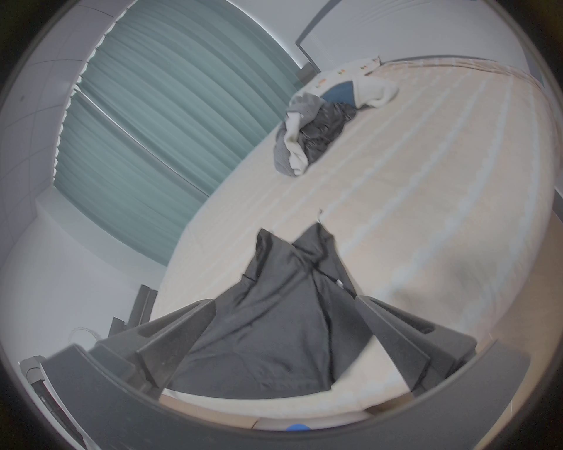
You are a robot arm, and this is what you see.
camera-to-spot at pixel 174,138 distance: 123.8 cm
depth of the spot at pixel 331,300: 16.3 cm
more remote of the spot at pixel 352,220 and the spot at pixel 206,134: the spot at pixel 206,134
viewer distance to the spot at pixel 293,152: 36.4 cm
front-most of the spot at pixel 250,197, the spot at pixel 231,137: the spot at pixel 250,197
